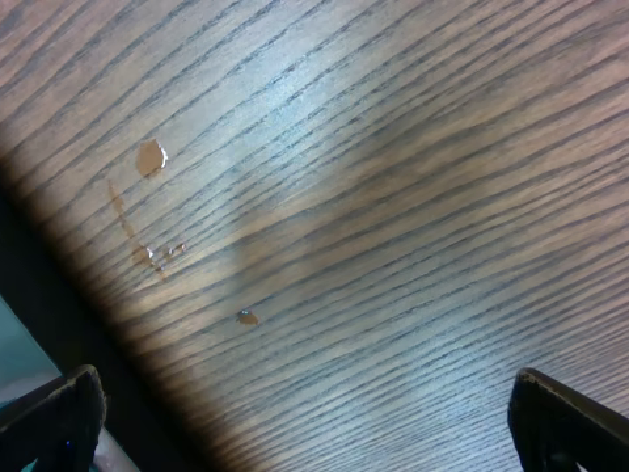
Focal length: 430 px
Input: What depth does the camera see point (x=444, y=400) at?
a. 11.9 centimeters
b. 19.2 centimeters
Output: b. 19.2 centimeters
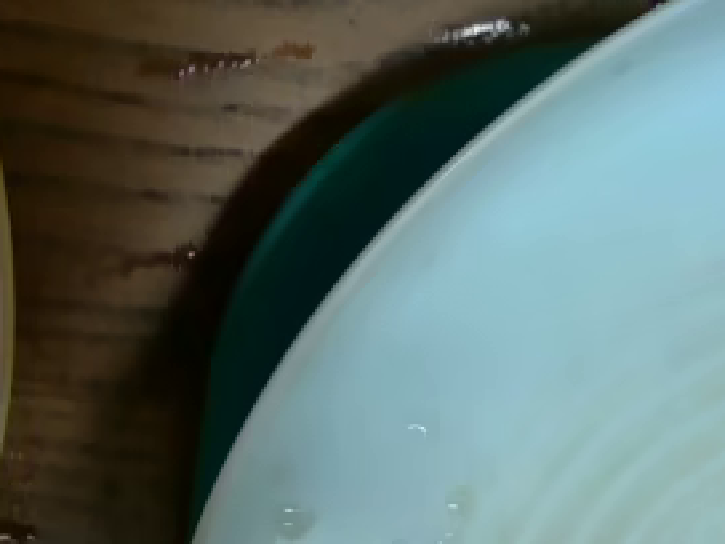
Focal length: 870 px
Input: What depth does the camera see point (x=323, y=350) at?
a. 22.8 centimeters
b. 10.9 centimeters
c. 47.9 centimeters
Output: b. 10.9 centimeters
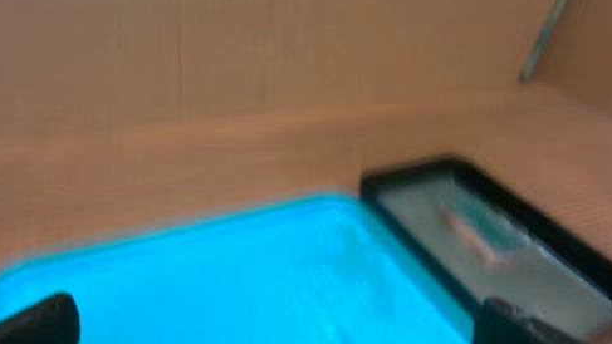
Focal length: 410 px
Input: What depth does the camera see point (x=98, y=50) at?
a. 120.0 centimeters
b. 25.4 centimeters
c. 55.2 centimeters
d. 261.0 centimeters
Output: c. 55.2 centimeters
